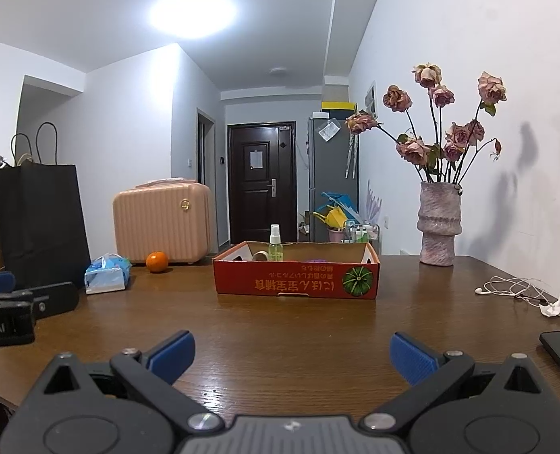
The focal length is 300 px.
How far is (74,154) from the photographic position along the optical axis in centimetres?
299.6

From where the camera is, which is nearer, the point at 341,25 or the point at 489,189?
the point at 489,189

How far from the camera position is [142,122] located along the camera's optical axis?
114.83 inches

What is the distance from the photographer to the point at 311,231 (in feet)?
11.65

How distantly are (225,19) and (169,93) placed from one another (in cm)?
99.1

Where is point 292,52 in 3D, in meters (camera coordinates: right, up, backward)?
(0.130, 2.237, -3.363)

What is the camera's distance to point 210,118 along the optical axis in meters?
4.23

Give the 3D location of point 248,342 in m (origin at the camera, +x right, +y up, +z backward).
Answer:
(-0.045, -0.160, -0.397)

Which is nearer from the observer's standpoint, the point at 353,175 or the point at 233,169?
the point at 353,175

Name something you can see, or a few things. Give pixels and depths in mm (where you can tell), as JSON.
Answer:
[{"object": "orange", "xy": [156, 261], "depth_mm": 767}, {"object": "red cardboard box", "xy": [296, 280], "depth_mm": 564}, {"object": "tape roll", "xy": [260, 256]}, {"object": "green spray bottle", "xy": [275, 244], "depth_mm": 655}]

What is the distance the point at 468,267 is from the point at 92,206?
11.849 ft

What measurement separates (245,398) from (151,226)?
68.5 cm

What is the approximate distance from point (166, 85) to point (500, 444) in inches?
137.86

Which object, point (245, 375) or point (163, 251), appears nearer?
point (245, 375)

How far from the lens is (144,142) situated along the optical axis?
2.94m

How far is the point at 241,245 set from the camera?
76.7 centimetres

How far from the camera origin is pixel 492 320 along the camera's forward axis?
40.4 cm

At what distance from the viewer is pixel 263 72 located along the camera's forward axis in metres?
4.04
